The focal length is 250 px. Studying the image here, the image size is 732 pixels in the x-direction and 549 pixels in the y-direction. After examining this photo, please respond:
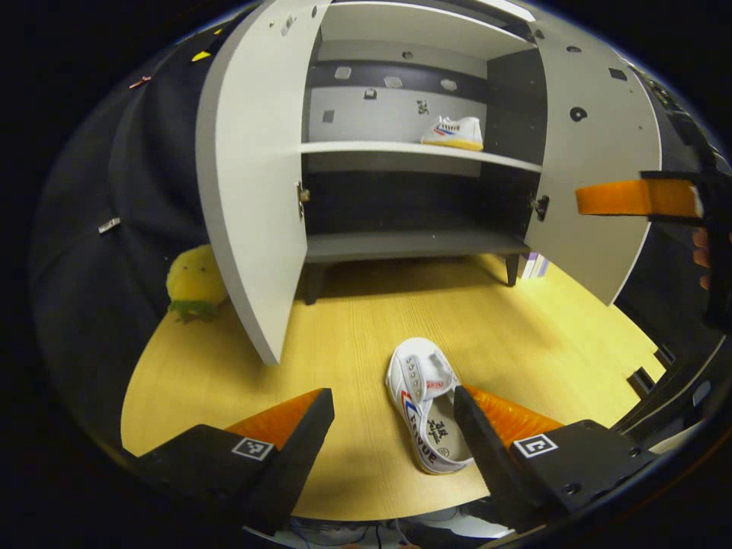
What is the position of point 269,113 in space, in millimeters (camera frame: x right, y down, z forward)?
(-93, -165, 162)

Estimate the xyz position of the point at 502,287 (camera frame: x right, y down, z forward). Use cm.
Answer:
(31.5, 3.5, 50.3)

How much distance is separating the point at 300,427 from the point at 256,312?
11.0 centimetres

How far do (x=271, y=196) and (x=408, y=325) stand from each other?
0.314 m

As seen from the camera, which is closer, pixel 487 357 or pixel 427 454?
pixel 427 454

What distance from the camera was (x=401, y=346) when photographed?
34.0 cm

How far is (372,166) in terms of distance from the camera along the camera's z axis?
580 millimetres

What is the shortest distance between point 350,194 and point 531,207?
1.469 ft

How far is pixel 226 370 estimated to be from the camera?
1.022 feet

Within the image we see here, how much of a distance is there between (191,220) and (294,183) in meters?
0.625

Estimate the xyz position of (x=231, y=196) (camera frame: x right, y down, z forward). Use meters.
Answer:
(-0.088, -0.057, 0.133)

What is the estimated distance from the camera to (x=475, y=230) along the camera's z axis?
0.490 m

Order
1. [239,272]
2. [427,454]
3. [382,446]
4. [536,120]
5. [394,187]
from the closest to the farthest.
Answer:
[239,272], [427,454], [382,446], [536,120], [394,187]

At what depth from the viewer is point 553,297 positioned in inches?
18.33

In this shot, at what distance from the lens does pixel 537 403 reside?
244 millimetres

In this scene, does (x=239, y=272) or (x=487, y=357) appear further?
(x=487, y=357)

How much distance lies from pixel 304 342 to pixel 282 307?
0.474 feet

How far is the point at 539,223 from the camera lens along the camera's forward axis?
0.389 meters

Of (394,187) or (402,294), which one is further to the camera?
(394,187)

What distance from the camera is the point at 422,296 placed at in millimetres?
478

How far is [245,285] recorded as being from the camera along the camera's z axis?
16.1 centimetres

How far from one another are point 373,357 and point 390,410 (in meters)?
0.098

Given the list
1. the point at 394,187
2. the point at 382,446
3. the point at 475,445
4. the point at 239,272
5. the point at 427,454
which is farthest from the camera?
the point at 394,187
